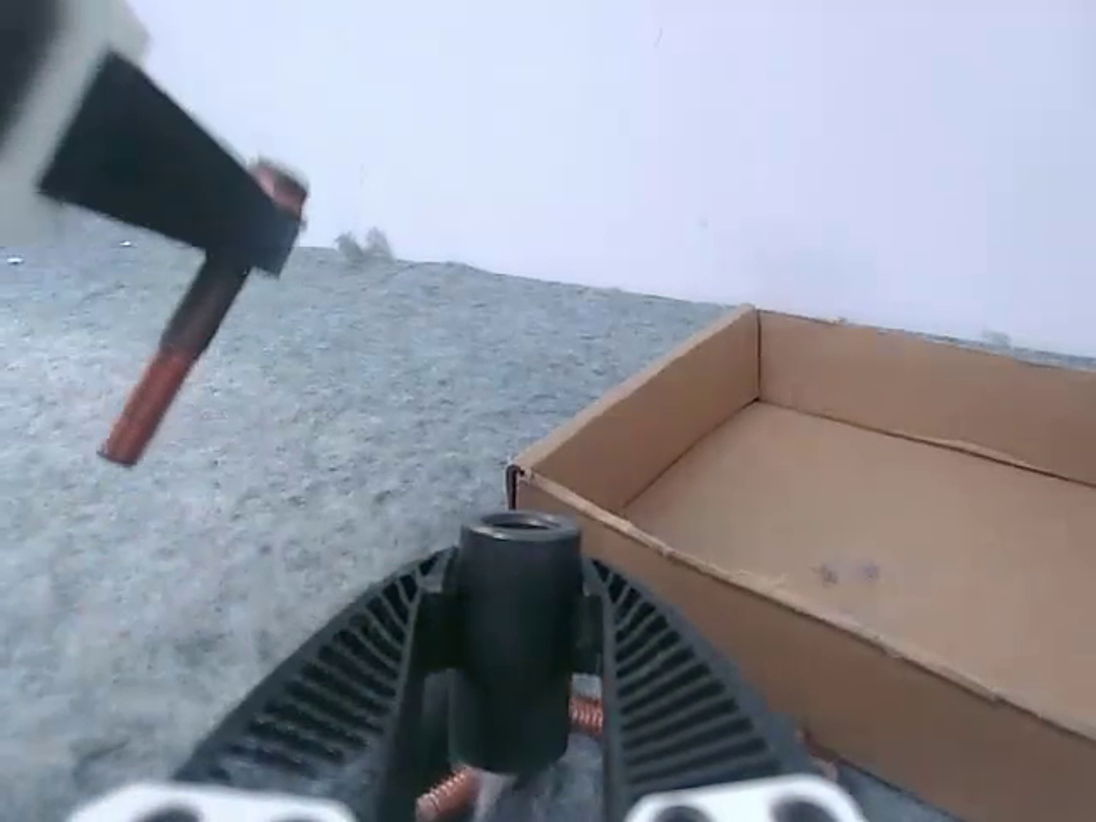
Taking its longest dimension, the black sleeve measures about 4cm.
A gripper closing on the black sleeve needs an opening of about 2cm.
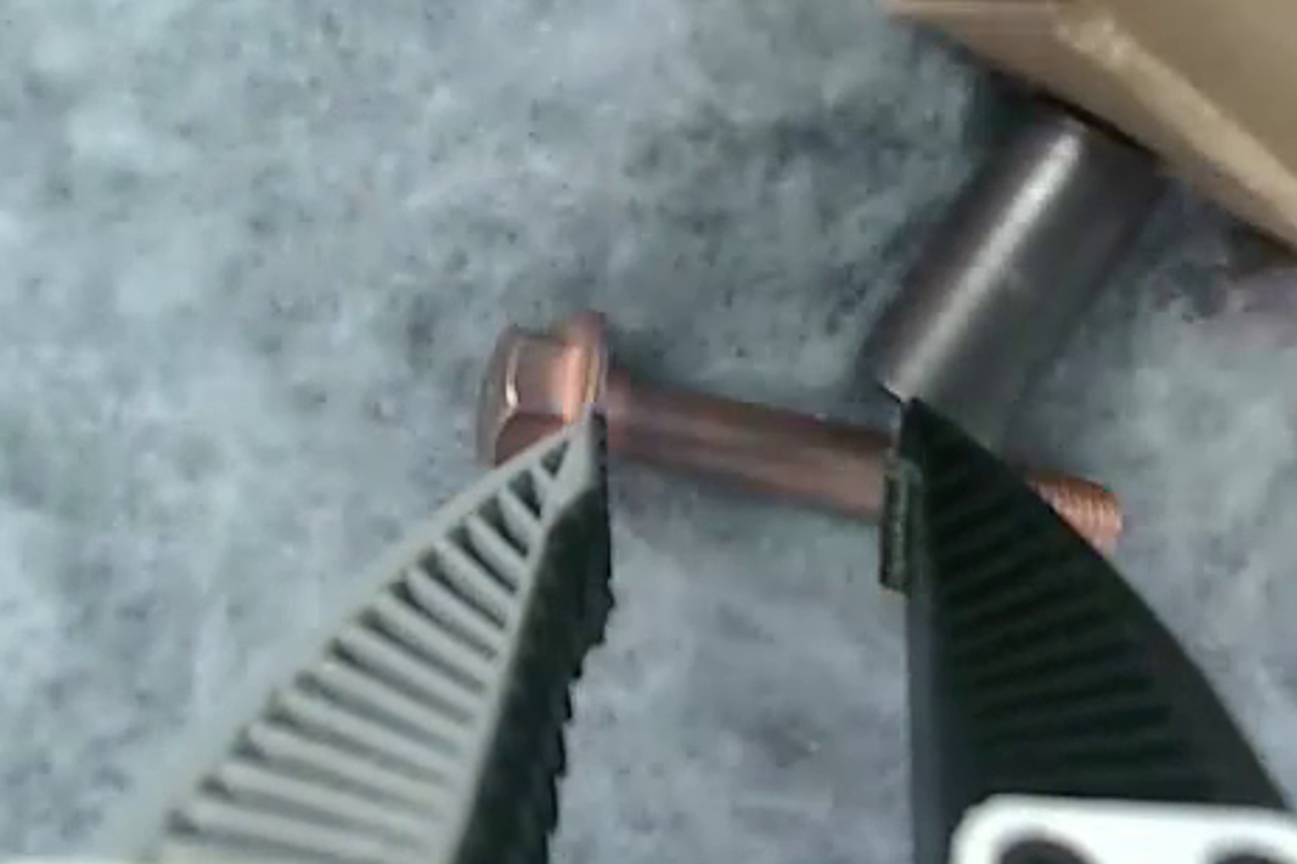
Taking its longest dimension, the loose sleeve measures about 3cm.
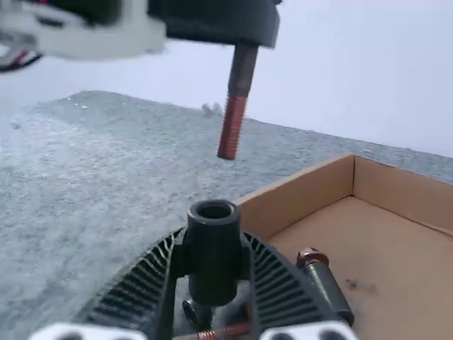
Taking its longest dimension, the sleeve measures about 4cm.
